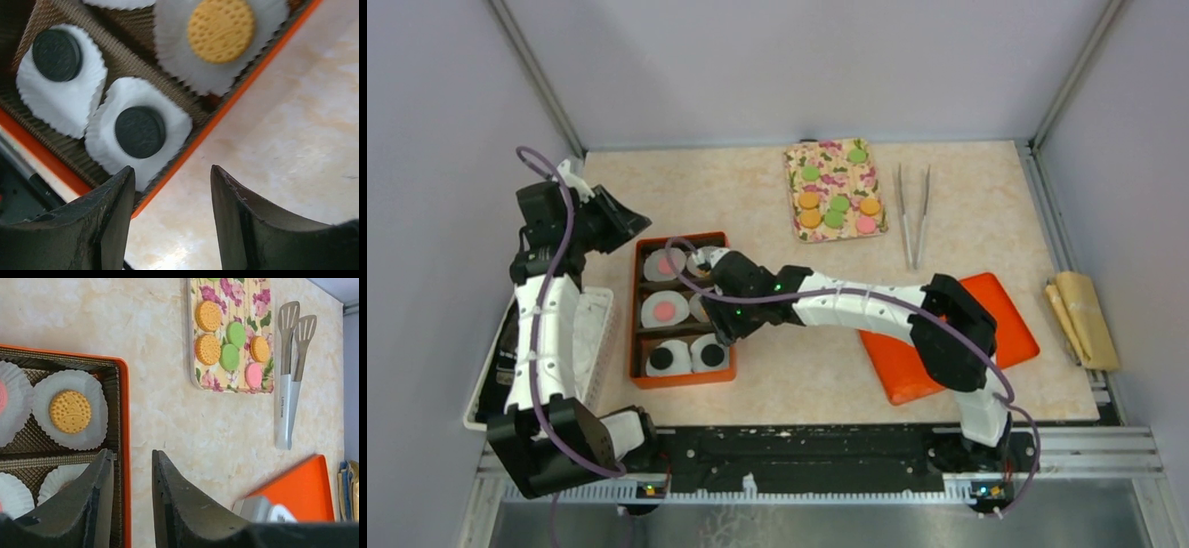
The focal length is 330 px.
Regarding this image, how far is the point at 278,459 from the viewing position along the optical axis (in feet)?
2.213

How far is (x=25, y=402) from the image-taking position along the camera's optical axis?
31.3 centimetres

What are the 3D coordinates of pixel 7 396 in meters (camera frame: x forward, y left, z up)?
(0.307, 0.170, 0.017)

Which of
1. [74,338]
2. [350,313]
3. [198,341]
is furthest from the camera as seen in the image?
[350,313]

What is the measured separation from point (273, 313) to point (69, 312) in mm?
450

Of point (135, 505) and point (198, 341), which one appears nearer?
point (135, 505)

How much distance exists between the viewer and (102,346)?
40.5 centimetres

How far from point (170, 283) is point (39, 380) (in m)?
0.259

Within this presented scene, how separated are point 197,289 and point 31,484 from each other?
37.9 centimetres

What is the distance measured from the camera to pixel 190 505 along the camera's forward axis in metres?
0.086

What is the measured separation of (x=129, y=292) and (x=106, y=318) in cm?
5.7

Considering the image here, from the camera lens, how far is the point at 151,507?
0.449 meters

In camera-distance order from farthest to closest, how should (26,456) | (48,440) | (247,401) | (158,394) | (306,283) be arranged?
(306,283)
(247,401)
(158,394)
(48,440)
(26,456)

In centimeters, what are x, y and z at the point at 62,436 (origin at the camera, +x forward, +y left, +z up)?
(34.4, 12.7, -2.5)

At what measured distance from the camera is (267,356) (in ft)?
2.090

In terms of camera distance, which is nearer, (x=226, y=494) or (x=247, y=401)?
(x=226, y=494)

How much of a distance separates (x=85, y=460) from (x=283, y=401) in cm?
45.2

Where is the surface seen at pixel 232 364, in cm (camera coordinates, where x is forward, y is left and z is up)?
(56.6, -8.4, 8.0)

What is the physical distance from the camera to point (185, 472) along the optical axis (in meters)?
0.494

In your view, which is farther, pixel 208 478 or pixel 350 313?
pixel 350 313

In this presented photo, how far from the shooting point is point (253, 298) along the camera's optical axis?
0.636 meters

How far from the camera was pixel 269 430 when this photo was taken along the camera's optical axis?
2.152ft

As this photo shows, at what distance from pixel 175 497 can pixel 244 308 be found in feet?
1.890
